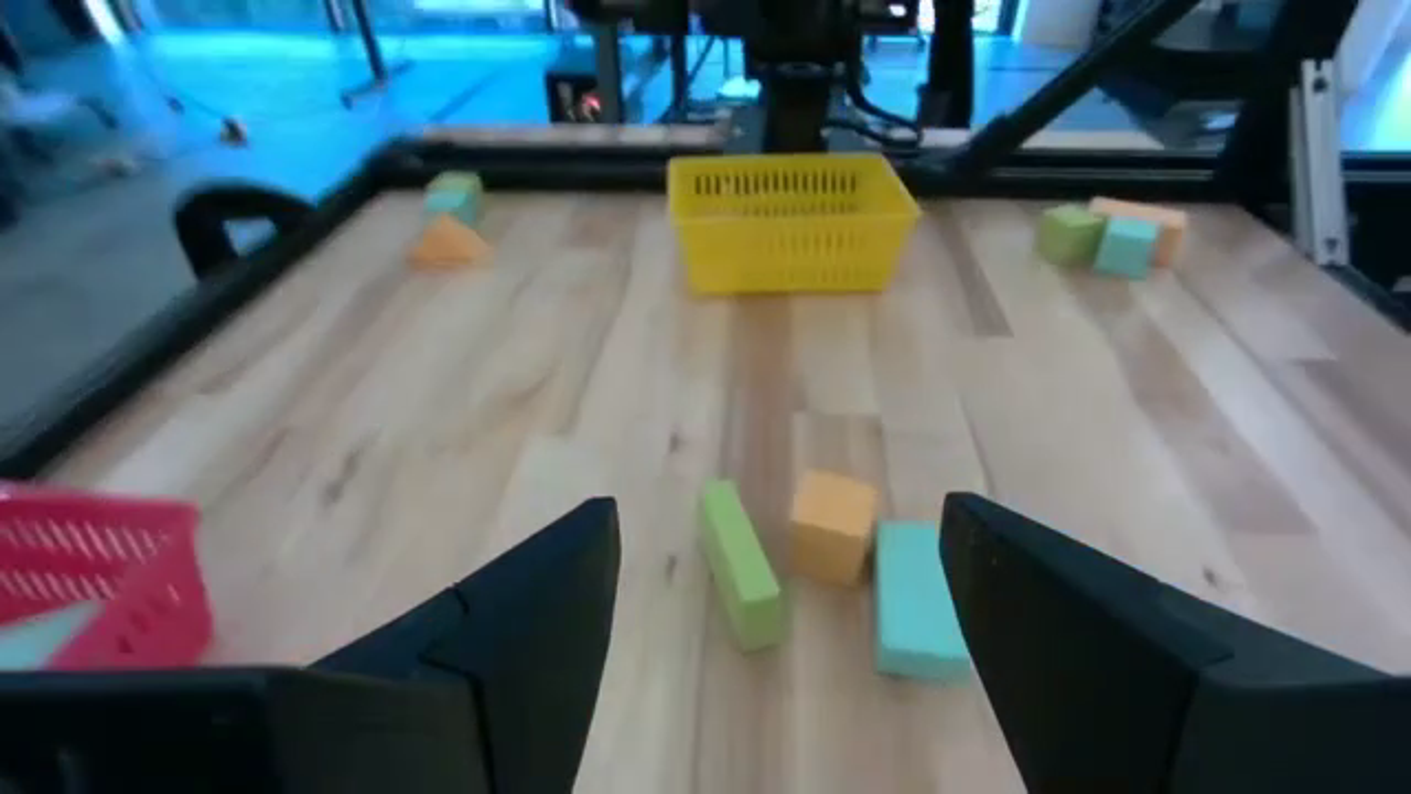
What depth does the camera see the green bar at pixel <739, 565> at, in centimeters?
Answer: 25.4
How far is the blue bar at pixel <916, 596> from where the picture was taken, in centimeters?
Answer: 25.7
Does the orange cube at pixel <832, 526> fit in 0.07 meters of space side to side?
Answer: Yes.
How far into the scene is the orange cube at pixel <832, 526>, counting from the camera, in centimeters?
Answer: 26.6
